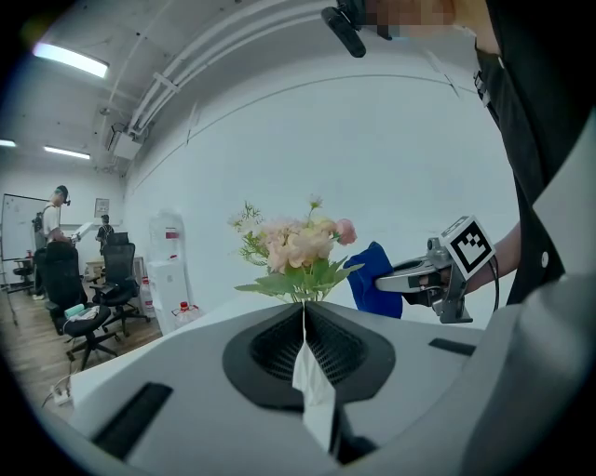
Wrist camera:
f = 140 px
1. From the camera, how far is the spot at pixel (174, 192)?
1.26m
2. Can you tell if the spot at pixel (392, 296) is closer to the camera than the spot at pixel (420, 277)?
No
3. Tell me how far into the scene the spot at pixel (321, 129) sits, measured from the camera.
0.73m
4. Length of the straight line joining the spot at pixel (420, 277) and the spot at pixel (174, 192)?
2.03m
